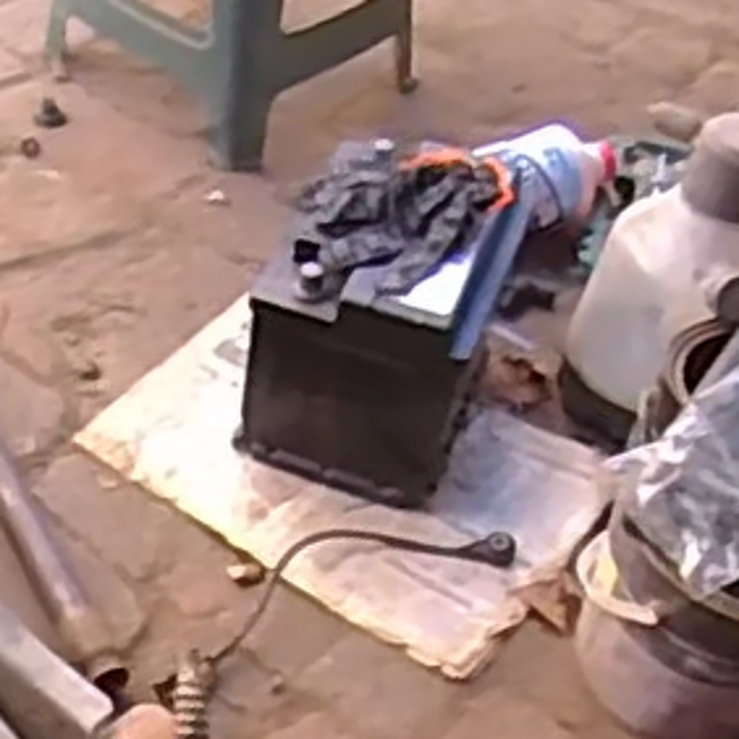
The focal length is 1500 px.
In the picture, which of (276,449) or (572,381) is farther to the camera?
(572,381)

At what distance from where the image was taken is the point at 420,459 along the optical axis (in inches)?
45.35

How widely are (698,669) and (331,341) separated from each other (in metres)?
0.335

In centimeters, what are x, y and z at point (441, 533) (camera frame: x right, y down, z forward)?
(5.5, 12.6, 115.4)

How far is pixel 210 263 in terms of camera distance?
52.89 inches

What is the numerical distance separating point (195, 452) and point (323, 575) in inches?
5.94

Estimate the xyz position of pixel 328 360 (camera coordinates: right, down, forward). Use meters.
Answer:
(-0.030, -0.006, 1.096)

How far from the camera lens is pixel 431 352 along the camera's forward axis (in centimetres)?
106.9

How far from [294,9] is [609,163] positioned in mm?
323

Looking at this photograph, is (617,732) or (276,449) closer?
(617,732)

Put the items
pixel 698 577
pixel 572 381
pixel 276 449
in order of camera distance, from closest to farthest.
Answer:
pixel 698 577 → pixel 276 449 → pixel 572 381

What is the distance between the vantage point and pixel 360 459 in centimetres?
116.3

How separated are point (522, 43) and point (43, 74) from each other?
0.506 meters

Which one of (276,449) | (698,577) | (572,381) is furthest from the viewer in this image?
(572,381)

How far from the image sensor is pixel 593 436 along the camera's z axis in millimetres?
1256

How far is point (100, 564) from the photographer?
3.560 ft

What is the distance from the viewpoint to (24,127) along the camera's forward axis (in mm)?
1412

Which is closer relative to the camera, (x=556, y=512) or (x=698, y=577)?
(x=698, y=577)

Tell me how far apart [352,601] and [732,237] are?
0.388 metres

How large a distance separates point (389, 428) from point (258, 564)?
14.2 cm

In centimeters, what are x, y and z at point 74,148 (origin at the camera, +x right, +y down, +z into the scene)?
(-28.0, -21.0, 141.9)

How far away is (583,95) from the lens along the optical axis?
160.1cm

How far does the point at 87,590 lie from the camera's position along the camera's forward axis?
3.452 ft
